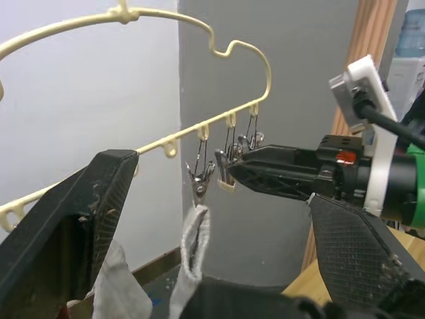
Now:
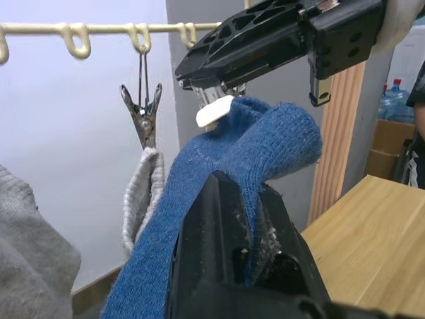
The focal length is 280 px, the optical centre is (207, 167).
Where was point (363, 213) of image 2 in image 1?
hidden
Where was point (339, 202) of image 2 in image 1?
hidden
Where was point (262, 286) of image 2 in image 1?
on the gripper
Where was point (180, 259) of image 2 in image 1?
on the gripper
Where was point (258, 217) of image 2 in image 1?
on the gripper
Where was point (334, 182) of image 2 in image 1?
hidden
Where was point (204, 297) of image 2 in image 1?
on the gripper
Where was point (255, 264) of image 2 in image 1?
on the gripper
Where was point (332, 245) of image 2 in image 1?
hidden
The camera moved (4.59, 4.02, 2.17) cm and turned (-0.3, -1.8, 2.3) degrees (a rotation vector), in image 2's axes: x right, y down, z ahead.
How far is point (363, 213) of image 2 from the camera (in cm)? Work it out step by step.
Match in image 1: hidden, so can't triangulate
Depth by eye ≈ 41.8 cm
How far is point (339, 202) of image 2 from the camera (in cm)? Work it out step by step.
Match in image 1: hidden, so can't triangulate
Depth by eye ≈ 45.3 cm
